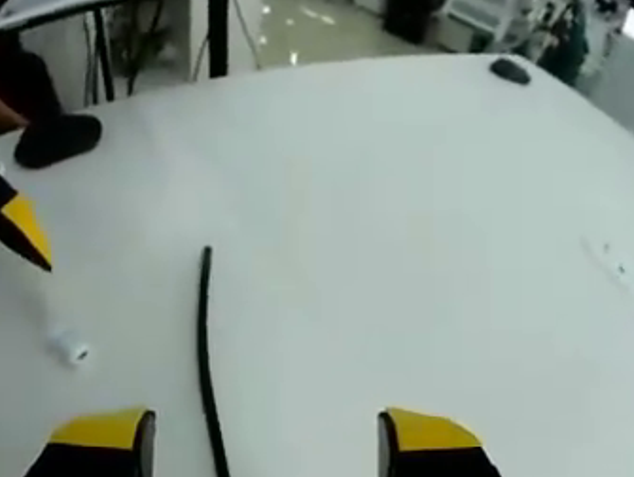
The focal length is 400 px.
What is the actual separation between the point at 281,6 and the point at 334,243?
12.589 feet

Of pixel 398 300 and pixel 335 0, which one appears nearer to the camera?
pixel 398 300

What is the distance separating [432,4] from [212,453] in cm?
352.4

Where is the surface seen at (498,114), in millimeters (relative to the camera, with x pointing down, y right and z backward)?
(-196, 306, -589)

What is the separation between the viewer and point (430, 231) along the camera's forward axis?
0.358 m

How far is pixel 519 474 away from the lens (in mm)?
210

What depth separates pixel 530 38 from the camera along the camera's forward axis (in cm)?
246.1

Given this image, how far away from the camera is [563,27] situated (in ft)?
5.916

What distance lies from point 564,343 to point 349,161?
28.0cm

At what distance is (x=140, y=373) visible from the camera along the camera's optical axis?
22.2cm

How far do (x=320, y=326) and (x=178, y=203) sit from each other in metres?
0.163

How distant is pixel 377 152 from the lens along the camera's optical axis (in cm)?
43.6

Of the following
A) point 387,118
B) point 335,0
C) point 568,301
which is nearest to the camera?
point 568,301

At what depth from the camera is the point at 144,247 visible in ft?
0.956

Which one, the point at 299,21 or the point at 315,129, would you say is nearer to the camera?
the point at 315,129

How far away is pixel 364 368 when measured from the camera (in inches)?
10.01

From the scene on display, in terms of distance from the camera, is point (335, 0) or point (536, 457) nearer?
point (536, 457)

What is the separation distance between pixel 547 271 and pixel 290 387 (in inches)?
10.81

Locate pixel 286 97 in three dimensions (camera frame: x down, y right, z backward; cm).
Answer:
(-18.3, -3.6, -49.7)

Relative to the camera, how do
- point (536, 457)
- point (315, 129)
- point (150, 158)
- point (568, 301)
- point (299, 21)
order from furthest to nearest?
point (299, 21) → point (315, 129) → point (150, 158) → point (568, 301) → point (536, 457)

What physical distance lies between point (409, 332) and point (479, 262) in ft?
0.361

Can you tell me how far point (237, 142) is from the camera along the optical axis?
407mm

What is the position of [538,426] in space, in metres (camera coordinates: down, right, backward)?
(0.135, 0.166, -0.236)
